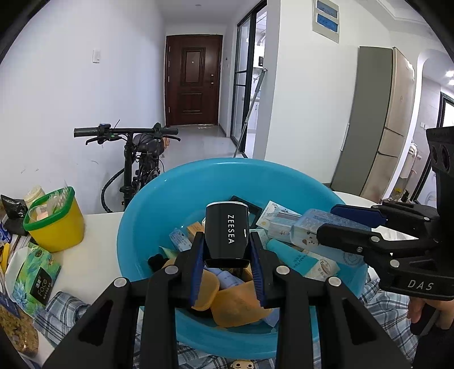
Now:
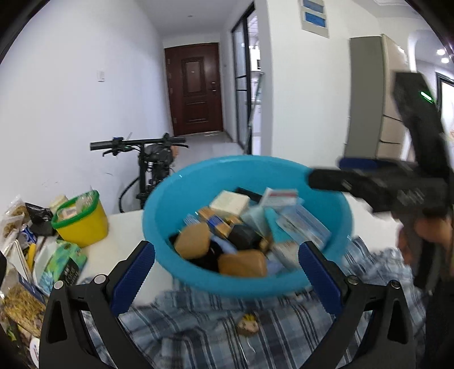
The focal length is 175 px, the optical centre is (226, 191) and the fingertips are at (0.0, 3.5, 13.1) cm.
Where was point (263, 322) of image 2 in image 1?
[260, 365]
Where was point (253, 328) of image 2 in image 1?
[248, 368]
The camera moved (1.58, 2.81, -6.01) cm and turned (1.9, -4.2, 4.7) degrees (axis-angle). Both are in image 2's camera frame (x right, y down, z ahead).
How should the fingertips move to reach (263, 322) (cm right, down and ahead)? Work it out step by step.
Match in image 1: (260, 365)
Lens distortion: too large to triangulate
Depth ≈ 18.6 cm
Right of the camera ≈ 5.0 cm
Down from the camera ≈ 17.9 cm
From the fingertips = (right, down, depth) − fingertips = (5.0, 17.9, 18.6) − (0.0, 3.5, 13.1) = (5.0, 14.4, 5.5) cm
If I closed now, would that point be between the fingertips? no
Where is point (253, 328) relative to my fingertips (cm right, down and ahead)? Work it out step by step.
Match in image 1: (248, 368)
Lens distortion: too large to triangulate
Depth ≈ 16.7 cm
Right of the camera ≈ 3.4 cm
Down from the camera ≈ 17.2 cm
From the fingertips = (right, down, depth) − fingertips = (3.4, 17.2, 16.7) − (0.0, 3.5, 13.1) = (3.4, 13.7, 3.6) cm
If I closed now, would that point be between the fingertips? no
